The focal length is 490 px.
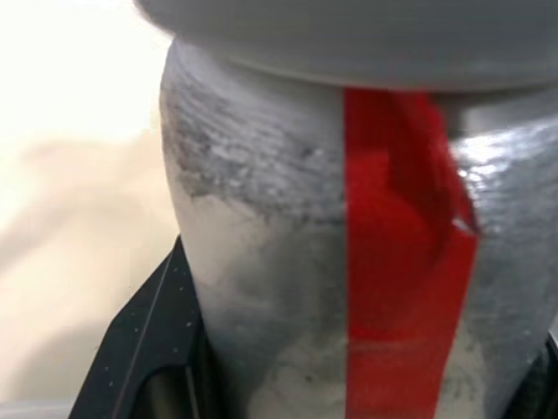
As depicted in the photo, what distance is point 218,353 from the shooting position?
6.5 cm

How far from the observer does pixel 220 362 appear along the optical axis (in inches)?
2.58

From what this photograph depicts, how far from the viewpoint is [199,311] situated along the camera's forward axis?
67 mm

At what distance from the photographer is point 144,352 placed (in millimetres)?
63

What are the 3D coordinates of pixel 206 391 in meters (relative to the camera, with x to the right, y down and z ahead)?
(-0.009, 0.024, 0.066)

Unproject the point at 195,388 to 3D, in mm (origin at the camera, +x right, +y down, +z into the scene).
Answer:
(-10, 22, 62)

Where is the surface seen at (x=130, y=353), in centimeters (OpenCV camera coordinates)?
(-1.8, 1.8, 6.3)

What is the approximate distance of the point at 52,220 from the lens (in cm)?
29.4

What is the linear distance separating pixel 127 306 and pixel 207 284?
0.67 inches

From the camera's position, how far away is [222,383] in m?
0.069

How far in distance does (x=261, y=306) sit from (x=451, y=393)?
0.082 feet

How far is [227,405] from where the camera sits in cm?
7.1

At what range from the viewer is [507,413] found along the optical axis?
65 millimetres

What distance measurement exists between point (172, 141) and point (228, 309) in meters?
0.021

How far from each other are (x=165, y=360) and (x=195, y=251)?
0.015 meters

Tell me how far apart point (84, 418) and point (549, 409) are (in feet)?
0.186

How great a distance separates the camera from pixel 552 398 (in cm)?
6.0
